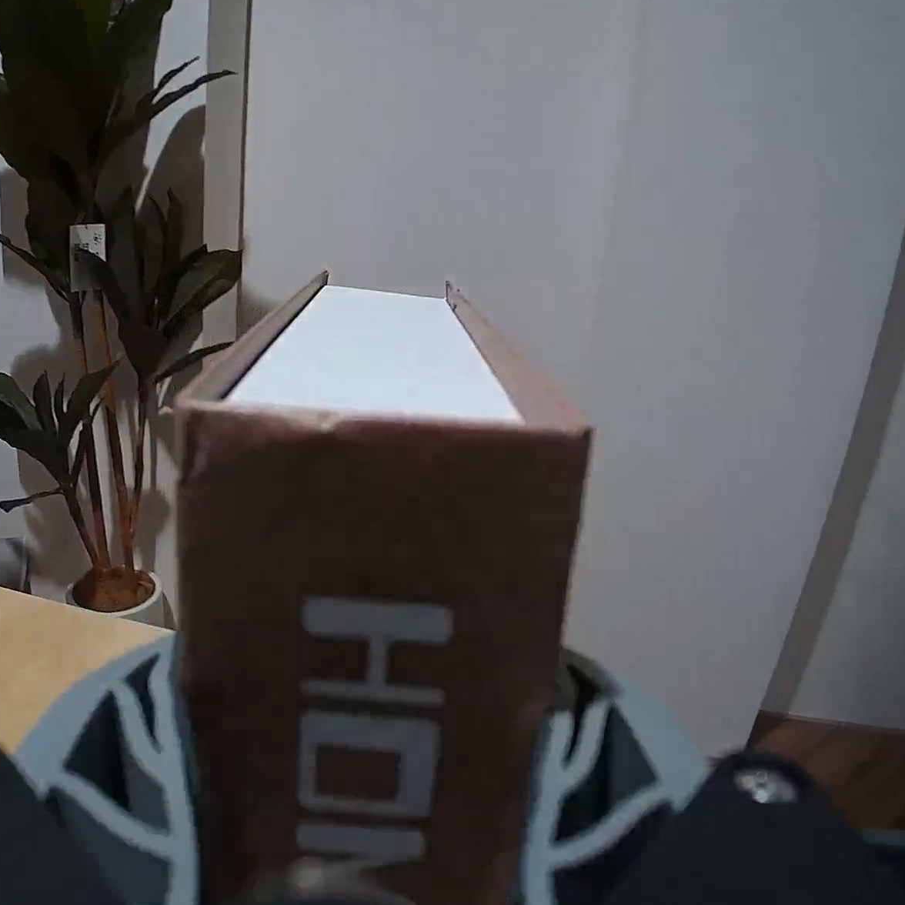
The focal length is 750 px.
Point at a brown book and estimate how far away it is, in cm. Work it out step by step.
Position in the image: (380, 466)
Edge pixels: (181, 630), (557, 680)
Span in the image = sqrt((557 - 181)**2 + (680 - 630)**2) = 379 px
True span ~ 4.3 cm
Depth = focal length * true span / span in the image = 750 * 4.3 / 379 = 8.5 cm
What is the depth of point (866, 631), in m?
1.62
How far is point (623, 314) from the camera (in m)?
1.35
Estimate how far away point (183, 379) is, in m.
1.62
